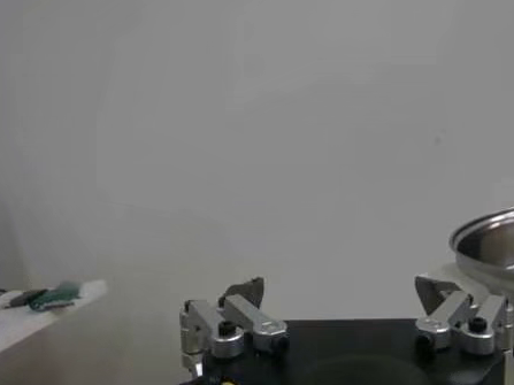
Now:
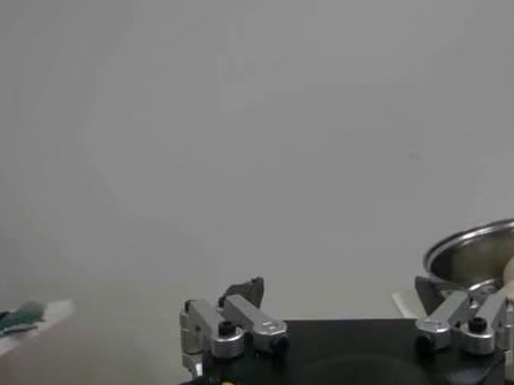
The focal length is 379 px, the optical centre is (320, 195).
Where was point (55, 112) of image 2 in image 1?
[88, 98]
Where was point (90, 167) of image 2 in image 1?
[121, 152]
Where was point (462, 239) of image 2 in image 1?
[490, 222]
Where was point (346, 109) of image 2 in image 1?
[371, 93]
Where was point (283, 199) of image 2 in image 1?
[307, 183]
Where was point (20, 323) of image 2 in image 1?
[58, 299]
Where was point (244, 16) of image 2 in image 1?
[269, 0]
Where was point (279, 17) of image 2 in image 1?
[304, 0]
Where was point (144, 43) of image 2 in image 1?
[171, 29]
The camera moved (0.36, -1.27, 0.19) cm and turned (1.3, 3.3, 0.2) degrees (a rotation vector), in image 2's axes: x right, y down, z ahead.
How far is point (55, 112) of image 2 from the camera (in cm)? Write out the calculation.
In image 1: (88, 98)
Lens distortion: small
Without the rotation = (88, 98) rotated by (-1.3, -3.3, -0.2) degrees = (58, 104)
Parallax in y = 104 − 112 = -8 px, too small to triangulate
Depth by eye ≈ 65.0 cm
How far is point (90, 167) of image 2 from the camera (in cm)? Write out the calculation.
In image 1: (121, 152)
Lens distortion: small
Without the rotation = (121, 152) rotated by (-1.3, -3.3, -0.2) degrees = (93, 160)
Parallax in y = 160 − 167 = -7 px, too small to triangulate
Depth by eye ≈ 65.8 cm
